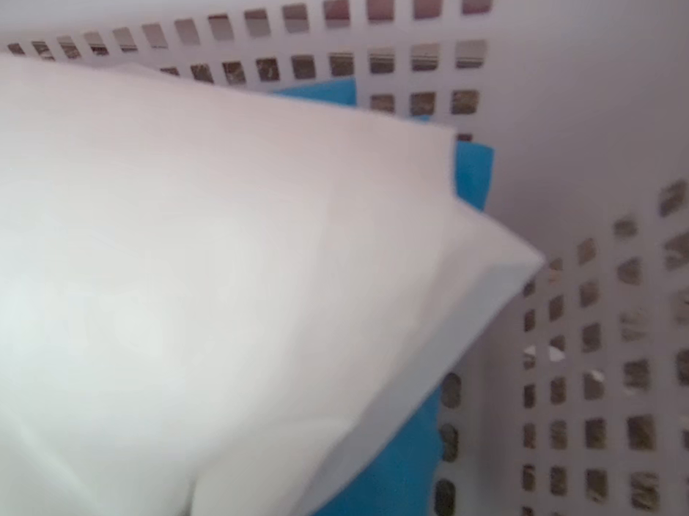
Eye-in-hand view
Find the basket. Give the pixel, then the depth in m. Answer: (649, 208), 0.126 m
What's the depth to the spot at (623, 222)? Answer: The camera's distance to the spot at (623, 222) comes out to 0.133 m.
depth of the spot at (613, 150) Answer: The depth of the spot at (613, 150) is 0.137 m.
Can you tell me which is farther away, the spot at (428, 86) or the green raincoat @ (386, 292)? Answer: I can't answer that: there isn't a green raincoat in the photo.
